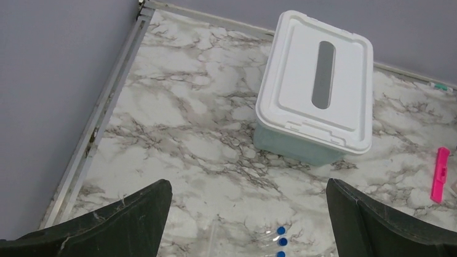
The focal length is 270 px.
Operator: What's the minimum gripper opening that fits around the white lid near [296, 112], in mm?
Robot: Somewhere near 210 millimetres.
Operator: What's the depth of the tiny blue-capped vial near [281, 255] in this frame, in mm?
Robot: I'd estimate 421 millimetres.
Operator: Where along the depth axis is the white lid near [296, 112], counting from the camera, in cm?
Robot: I'd estimate 45.4 centimetres.
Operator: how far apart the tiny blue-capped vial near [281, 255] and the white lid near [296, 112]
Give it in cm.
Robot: Around 23.5 centimetres.
